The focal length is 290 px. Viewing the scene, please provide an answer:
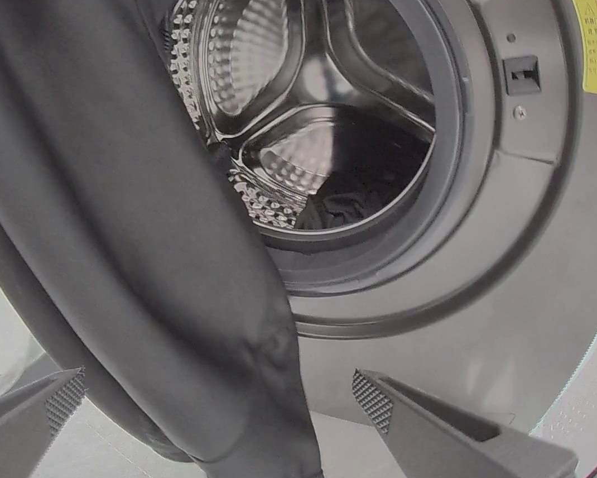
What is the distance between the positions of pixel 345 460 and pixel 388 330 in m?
0.26

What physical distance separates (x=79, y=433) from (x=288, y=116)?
80.4 cm

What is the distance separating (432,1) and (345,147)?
0.38 meters

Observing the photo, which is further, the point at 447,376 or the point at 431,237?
the point at 447,376

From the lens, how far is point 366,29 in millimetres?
369

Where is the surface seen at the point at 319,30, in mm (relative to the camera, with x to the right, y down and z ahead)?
(48, -303, 376)

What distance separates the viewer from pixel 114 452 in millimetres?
419

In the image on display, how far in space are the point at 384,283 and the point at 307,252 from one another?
0.342 ft

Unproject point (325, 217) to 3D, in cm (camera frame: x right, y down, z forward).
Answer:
(4.1, -3.2, 44.9)

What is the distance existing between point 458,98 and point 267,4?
0.39 meters

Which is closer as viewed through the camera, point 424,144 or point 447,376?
point 447,376

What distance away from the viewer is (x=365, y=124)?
1.528ft

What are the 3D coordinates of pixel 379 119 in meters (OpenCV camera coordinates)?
(0.136, -0.187, 0.453)

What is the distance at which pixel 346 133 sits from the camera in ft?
1.60

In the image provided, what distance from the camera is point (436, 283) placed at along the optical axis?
236 millimetres

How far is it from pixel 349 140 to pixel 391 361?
0.35 meters

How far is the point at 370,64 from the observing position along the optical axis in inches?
15.47

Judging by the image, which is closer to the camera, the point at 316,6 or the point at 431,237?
the point at 431,237

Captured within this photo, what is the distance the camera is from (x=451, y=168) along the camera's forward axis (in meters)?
0.18

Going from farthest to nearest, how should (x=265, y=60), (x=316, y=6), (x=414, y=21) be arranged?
(x=265, y=60) > (x=316, y=6) > (x=414, y=21)

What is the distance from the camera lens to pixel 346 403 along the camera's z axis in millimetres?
402

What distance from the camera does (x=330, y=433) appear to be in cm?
42.9

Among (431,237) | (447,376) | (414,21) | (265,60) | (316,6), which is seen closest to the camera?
(414,21)
